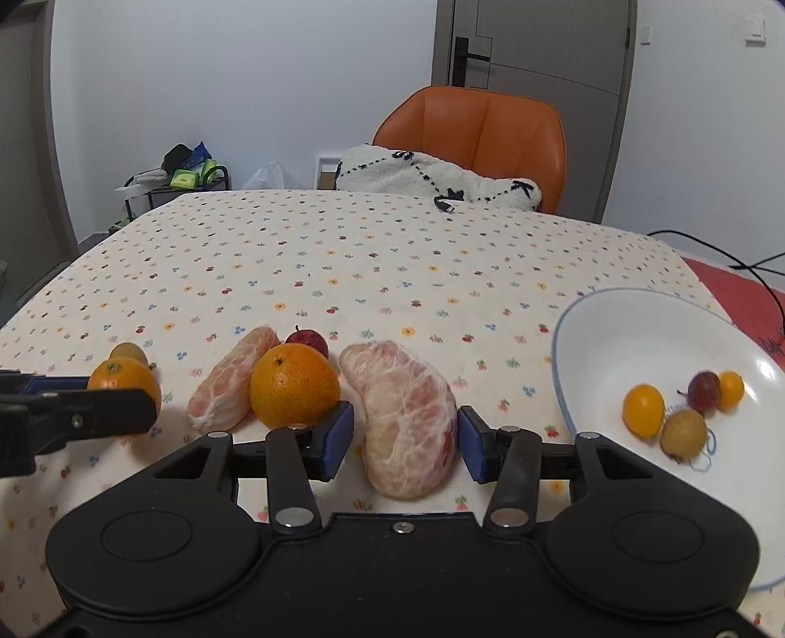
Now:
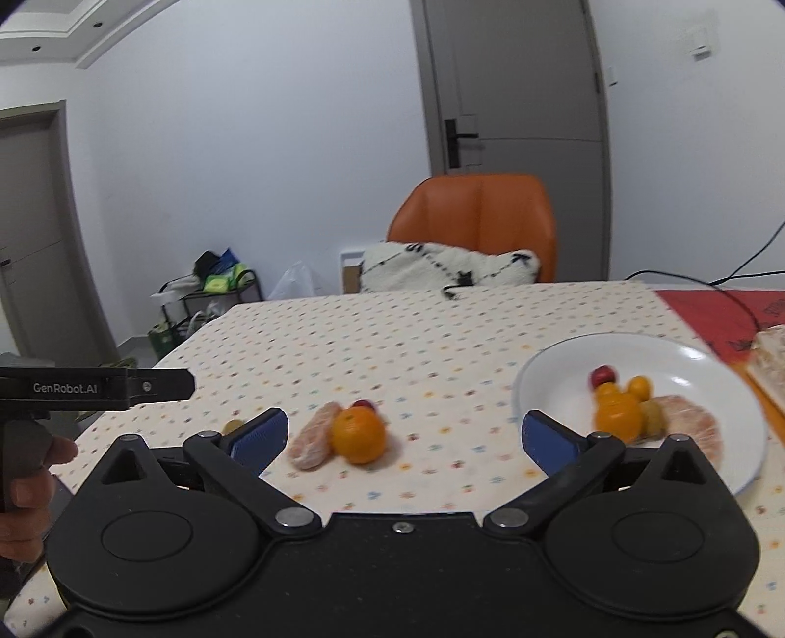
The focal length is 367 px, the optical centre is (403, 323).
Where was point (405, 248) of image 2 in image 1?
[392, 154]
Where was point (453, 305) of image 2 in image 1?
[446, 217]
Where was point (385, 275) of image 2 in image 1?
[364, 180]
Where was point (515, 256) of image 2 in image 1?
[516, 184]
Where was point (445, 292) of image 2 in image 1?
[437, 202]
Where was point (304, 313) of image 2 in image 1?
[259, 205]
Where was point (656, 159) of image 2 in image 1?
[677, 127]
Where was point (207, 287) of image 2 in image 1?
[174, 182]
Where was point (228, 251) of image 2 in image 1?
[201, 145]
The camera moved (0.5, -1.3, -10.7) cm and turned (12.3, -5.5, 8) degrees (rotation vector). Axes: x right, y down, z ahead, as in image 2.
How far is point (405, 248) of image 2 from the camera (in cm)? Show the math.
Same point in image 1: (392, 154)
Lens distortion: too large to triangulate
Depth: about 92.4 cm
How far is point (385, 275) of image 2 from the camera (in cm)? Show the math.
Same point in image 1: (364, 180)
Lens distortion: too large to triangulate
Depth: about 92.6 cm
